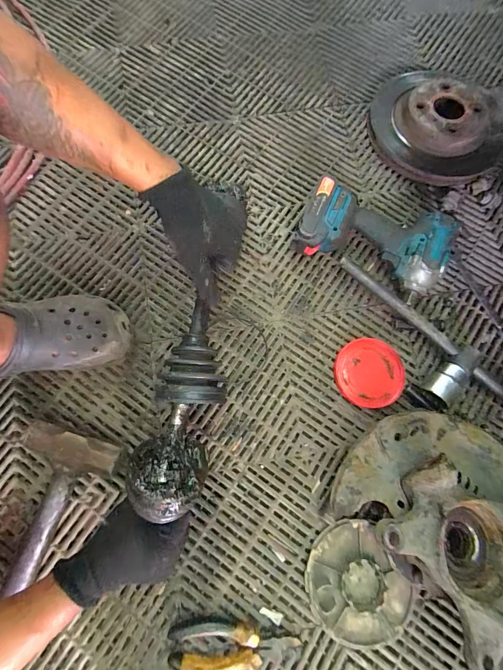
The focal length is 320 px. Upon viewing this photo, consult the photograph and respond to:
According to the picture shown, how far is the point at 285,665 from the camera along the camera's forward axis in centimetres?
41.1

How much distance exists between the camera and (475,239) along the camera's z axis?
0.538 metres

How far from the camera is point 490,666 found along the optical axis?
0.318 meters

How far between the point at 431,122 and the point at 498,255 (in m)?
0.250

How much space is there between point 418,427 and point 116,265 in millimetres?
498

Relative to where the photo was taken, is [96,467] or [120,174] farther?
[96,467]

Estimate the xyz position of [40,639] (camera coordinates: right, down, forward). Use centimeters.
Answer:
(-18.9, 27.2, 29.5)

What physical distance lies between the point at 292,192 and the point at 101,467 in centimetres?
51.5

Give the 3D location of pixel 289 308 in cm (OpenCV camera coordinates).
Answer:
(6.1, -4.5, 51.6)

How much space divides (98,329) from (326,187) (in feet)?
1.273

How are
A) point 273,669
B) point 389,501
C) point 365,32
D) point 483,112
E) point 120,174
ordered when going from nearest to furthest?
point 120,174 < point 389,501 < point 273,669 < point 483,112 < point 365,32

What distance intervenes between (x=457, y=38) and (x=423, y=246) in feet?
1.621

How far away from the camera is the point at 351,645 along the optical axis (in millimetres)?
414

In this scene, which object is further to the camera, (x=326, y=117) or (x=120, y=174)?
(x=326, y=117)

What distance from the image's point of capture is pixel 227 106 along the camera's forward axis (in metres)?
0.584

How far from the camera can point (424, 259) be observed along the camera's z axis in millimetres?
468

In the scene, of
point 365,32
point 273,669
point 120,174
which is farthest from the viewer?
point 365,32

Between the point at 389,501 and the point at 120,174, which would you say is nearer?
the point at 120,174

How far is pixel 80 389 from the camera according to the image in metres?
0.475

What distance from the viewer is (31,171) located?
0.529 meters

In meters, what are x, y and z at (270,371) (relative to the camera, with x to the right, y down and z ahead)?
(0.028, 0.054, 0.494)

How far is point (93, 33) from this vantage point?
1.958 feet

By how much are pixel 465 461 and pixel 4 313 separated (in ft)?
2.030
